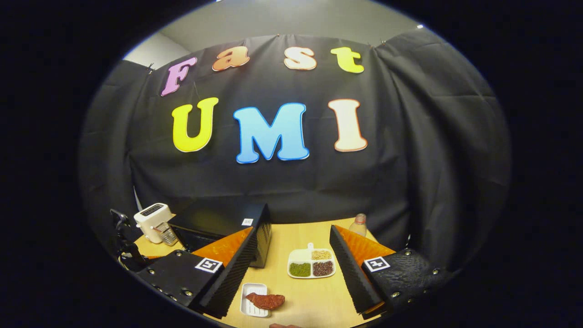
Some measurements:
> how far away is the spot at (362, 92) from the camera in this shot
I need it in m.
0.630
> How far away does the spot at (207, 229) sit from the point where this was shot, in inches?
13.5
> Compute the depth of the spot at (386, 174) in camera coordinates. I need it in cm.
64.7
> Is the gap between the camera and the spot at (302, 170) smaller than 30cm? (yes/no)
no
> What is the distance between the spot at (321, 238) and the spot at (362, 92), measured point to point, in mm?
830
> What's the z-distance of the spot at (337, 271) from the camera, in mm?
321
